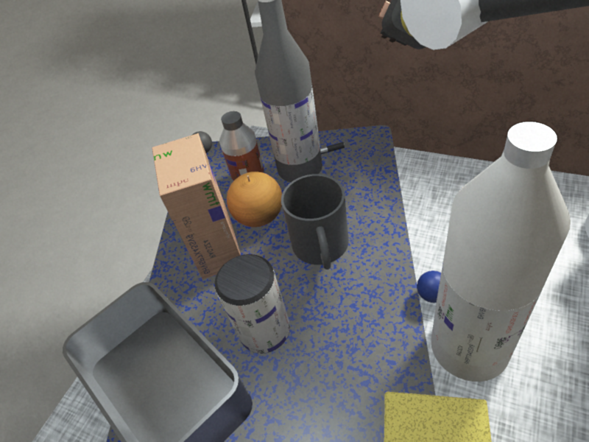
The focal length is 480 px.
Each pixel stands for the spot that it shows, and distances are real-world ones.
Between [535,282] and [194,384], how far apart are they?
1.287 ft

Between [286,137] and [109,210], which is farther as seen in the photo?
[109,210]

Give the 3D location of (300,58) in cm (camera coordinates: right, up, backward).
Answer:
(0.8, 21.6, -63.2)

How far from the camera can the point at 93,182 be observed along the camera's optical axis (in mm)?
1949

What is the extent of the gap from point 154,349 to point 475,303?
0.396 metres

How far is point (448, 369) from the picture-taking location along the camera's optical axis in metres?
0.533

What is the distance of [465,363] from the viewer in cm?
50.0

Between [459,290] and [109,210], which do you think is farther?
[109,210]

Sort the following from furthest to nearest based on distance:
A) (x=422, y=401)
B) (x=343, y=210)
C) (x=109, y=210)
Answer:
(x=109, y=210), (x=343, y=210), (x=422, y=401)

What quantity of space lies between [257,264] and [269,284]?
0.029m

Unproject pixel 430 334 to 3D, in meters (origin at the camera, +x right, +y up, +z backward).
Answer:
(0.163, -0.135, -0.570)

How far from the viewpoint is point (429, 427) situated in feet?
1.555

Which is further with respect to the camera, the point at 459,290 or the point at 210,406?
the point at 210,406

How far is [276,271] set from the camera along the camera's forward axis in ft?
2.170

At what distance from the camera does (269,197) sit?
0.671 meters

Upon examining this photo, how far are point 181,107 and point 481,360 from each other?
6.504ft

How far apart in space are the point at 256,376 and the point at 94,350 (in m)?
0.207

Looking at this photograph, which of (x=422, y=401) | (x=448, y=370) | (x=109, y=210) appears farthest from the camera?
(x=109, y=210)

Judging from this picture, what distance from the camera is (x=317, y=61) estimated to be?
3.133ft

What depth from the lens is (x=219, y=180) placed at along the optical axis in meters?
0.800

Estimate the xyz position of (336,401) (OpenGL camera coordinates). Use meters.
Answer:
(0.047, -0.203, -0.533)

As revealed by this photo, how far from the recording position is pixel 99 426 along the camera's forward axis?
1.816 feet

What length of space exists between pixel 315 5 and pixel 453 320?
64.6 cm
